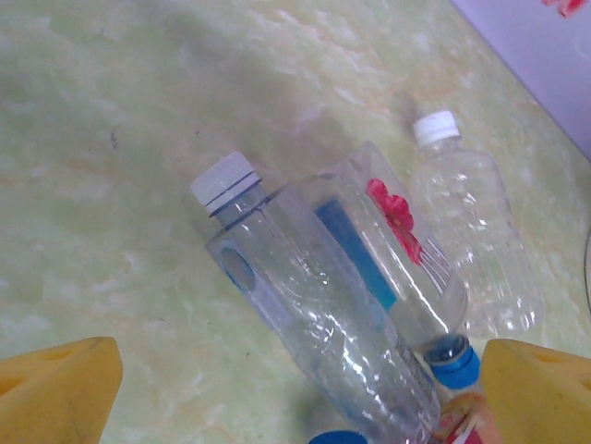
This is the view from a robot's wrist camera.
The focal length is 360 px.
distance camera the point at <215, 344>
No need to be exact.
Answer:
Estimated at 0.19 m.
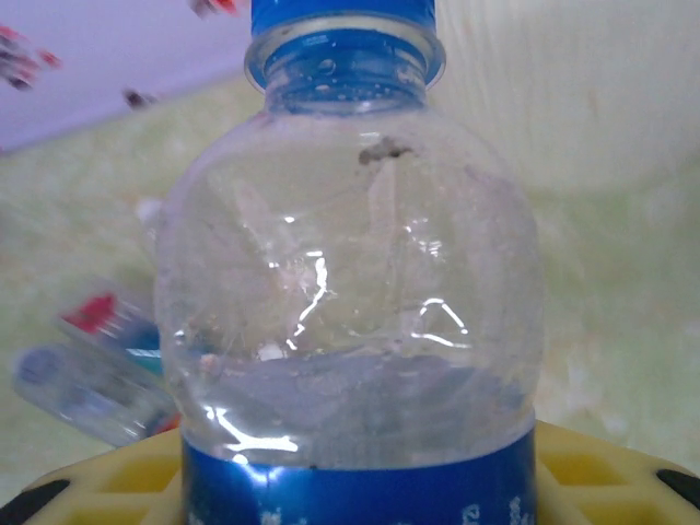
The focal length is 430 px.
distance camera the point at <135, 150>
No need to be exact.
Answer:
Estimated at 0.53 m.
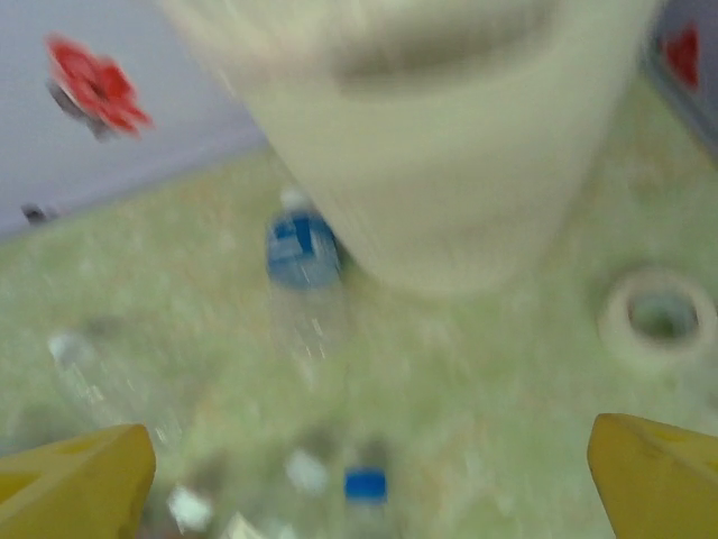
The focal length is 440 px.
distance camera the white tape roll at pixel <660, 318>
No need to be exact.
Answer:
Estimated at 0.30 m.
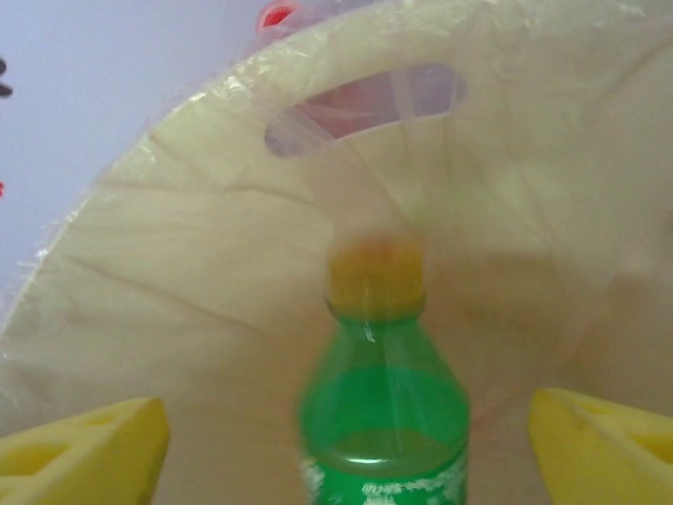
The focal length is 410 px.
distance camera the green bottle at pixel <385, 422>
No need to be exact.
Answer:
Estimated at 0.14 m.
